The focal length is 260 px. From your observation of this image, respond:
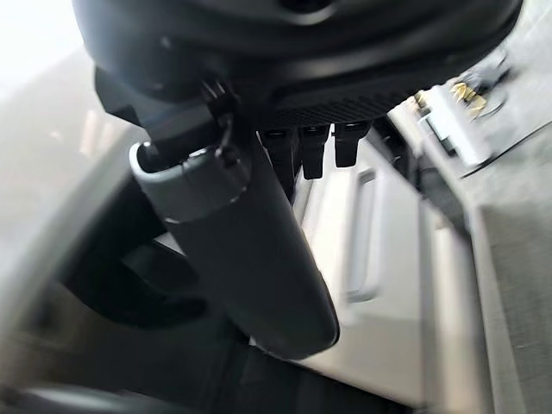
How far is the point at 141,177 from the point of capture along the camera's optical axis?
0.187 feet

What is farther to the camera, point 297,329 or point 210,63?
point 297,329

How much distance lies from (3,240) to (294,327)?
128 mm

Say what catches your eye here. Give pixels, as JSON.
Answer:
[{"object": "silver panel", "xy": [370, 232]}]

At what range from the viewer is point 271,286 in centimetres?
7.7

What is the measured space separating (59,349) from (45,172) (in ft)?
0.302

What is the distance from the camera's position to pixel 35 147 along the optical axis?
5.91 inches

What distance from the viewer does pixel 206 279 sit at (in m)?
0.072

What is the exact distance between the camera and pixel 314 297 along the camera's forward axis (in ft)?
0.280

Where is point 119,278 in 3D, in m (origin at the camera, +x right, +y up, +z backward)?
(-0.080, -0.033, -0.133)

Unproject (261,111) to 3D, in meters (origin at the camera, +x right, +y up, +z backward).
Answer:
(-0.003, 0.026, -0.065)

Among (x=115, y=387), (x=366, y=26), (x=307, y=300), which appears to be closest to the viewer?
(x=366, y=26)

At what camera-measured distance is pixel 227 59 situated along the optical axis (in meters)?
0.047

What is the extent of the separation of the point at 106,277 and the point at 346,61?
0.139m

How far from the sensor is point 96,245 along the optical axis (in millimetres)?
123

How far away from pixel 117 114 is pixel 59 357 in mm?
106

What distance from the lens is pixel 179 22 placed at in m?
0.041
